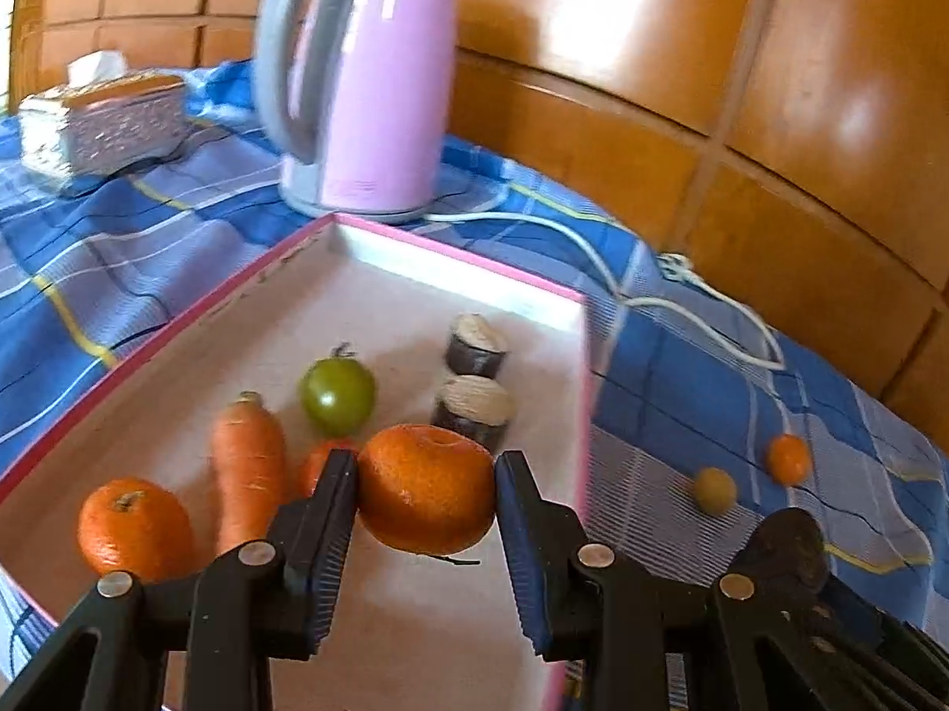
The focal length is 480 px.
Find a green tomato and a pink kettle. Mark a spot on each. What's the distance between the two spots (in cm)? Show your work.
Green tomato: at (338, 393), depth ~ 19.6 cm
Pink kettle: at (368, 80), depth ~ 32.8 cm
Gap across the image ~ 21.9 cm
Depth gap = 32.8 - 19.6 = 13.2 cm
Total distance = sqrt(gap across the image**2 + depth gap**2) = sqrt(21.9**2 + 13.2**2) = 25.6 cm
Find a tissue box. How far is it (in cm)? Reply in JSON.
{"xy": [103, 124], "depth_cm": 35.7}
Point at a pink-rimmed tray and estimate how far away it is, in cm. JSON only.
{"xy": [573, 416], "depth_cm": 22.8}
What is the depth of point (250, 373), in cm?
22.9
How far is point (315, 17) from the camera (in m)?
0.304
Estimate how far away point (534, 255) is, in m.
0.398
